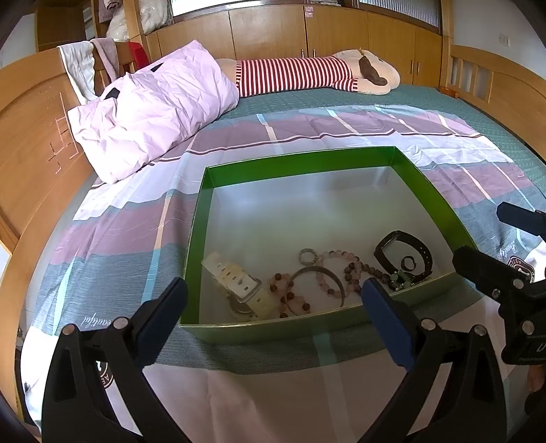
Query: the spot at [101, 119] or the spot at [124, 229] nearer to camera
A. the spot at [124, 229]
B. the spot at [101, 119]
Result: A
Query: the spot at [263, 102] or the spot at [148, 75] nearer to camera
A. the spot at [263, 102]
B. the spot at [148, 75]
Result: B
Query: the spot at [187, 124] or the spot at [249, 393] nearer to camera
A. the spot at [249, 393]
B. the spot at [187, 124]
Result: A
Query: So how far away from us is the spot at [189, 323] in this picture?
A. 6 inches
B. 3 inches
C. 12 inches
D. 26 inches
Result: A
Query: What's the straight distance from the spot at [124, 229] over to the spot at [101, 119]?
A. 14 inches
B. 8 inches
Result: A
